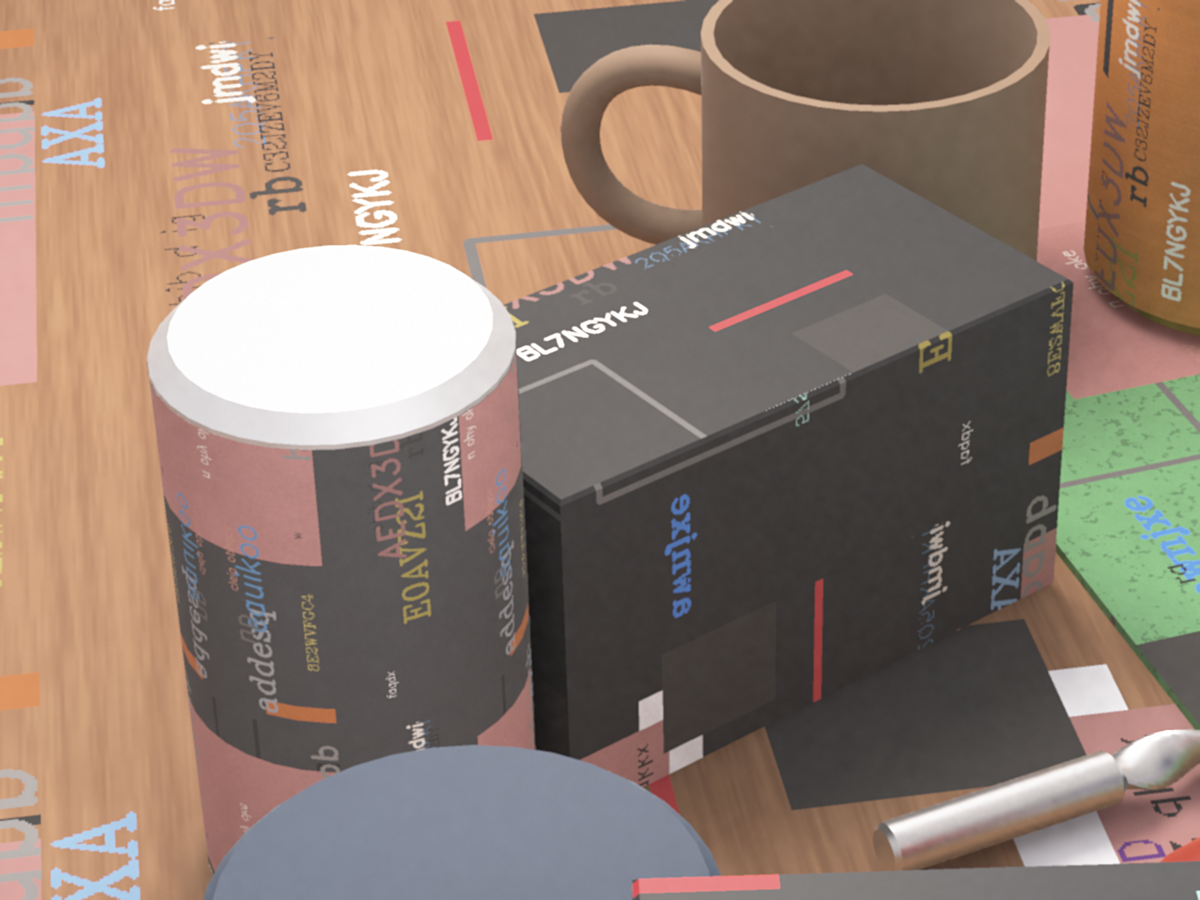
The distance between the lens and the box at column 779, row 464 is 62 centimetres.
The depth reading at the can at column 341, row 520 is 54 centimetres.
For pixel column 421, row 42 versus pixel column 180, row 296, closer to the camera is pixel column 180, row 296.
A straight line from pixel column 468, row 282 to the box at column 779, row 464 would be 8 centimetres long.
